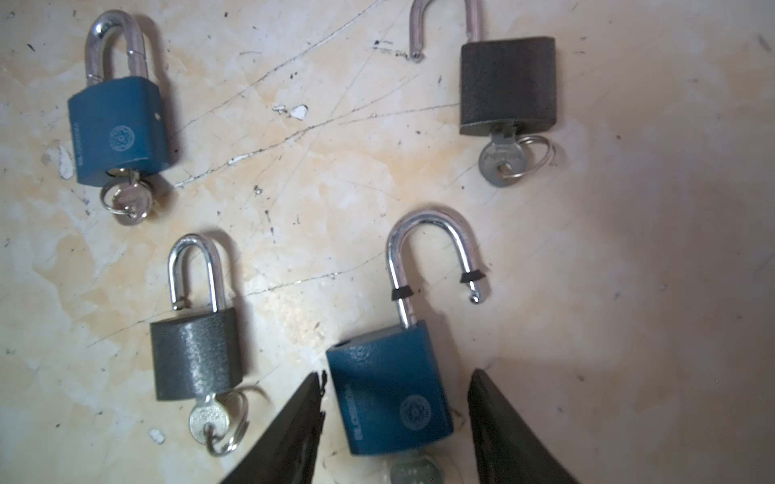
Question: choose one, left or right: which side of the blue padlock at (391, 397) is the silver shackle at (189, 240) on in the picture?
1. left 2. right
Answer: 1. left

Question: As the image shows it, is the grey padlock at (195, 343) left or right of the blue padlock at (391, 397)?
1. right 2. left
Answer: 2. left

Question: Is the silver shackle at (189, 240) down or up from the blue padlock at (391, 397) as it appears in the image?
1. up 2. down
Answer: 1. up

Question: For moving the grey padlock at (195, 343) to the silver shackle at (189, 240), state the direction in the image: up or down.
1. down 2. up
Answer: 2. up

